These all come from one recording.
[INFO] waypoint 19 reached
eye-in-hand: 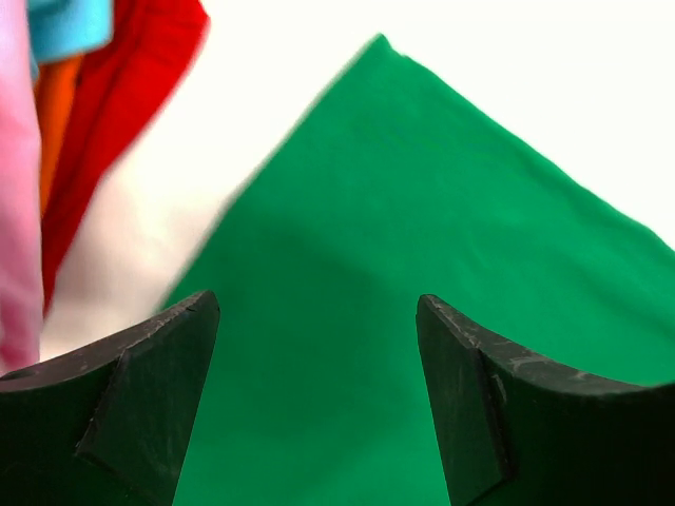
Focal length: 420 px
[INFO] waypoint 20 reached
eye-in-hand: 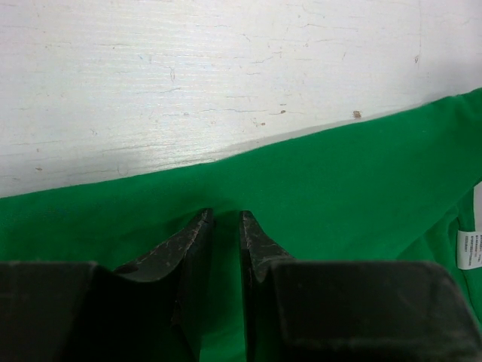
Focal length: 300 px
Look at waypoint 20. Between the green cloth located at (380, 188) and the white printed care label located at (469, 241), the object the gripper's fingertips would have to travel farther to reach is the white printed care label.
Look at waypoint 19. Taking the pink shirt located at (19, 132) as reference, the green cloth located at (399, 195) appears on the right side in the photo.
